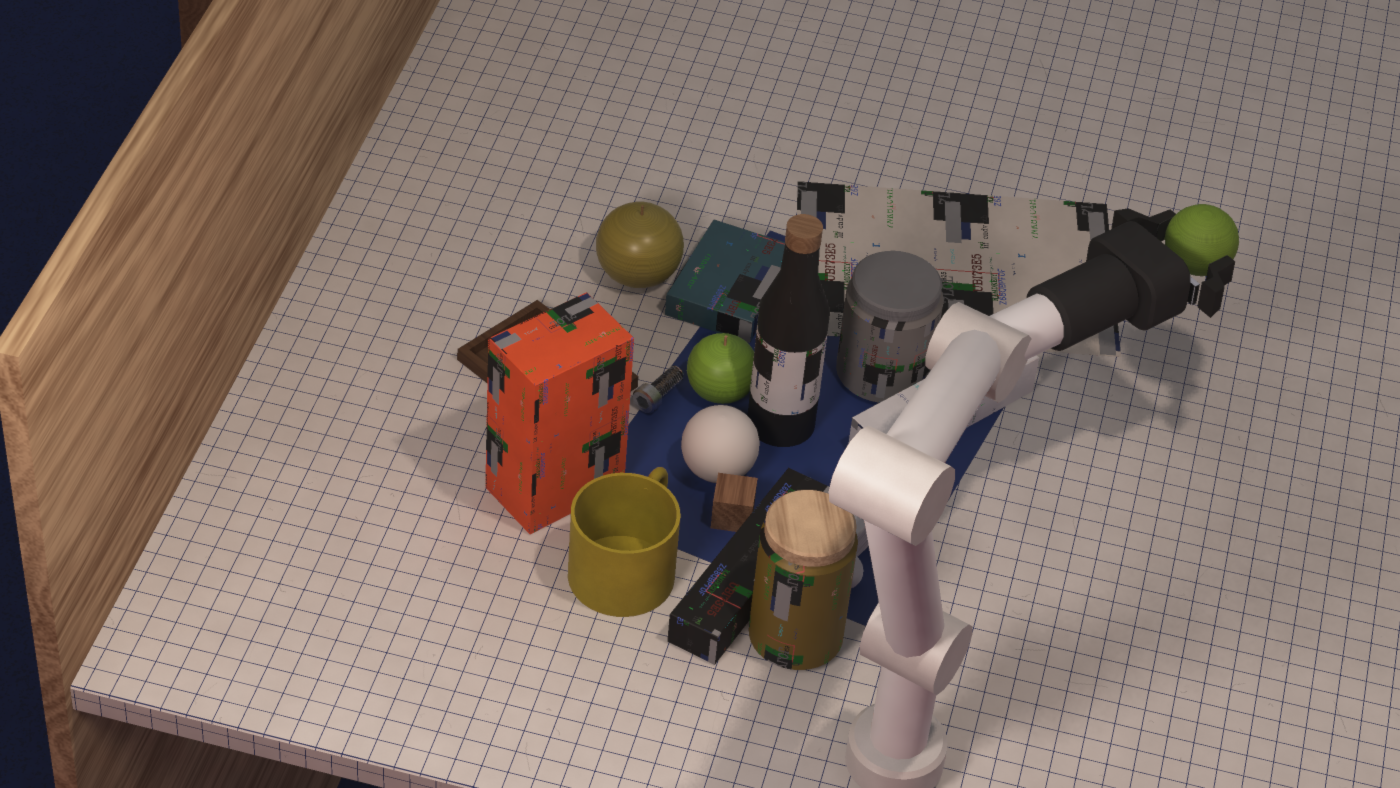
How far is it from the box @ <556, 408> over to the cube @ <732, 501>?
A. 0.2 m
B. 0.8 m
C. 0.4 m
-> A. 0.2 m
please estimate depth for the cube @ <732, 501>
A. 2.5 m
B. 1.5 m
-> A. 2.5 m
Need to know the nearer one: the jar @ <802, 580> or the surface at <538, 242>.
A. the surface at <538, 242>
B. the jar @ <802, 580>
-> B. the jar @ <802, 580>
